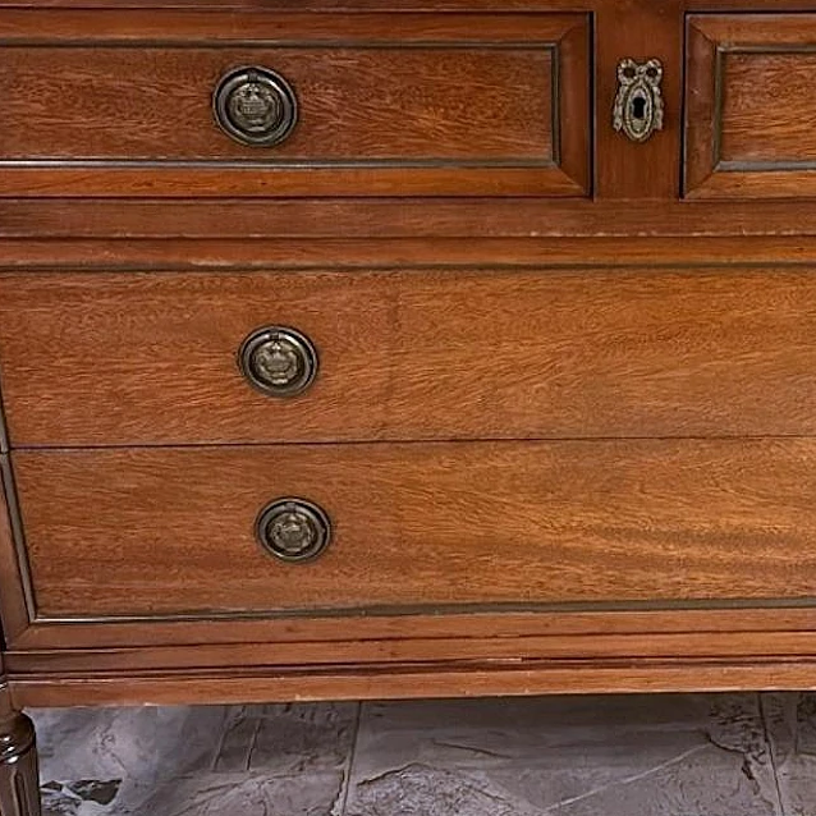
- the marble floor tile located at column 560, row 784 camera depth: 7 ft.
- measured depth of the bottom drawer located at column 610, row 525: 6 ft.
